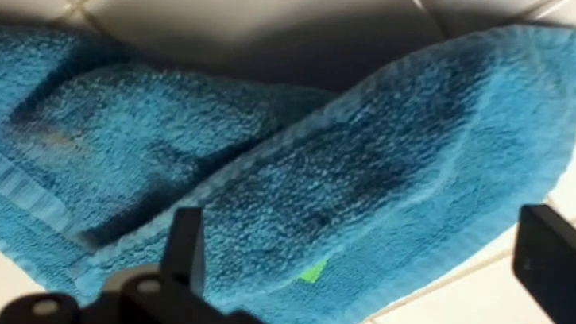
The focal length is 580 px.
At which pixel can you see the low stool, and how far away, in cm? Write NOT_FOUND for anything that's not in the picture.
NOT_FOUND
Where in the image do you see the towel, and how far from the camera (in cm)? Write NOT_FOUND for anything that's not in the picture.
(344, 189), 21 cm
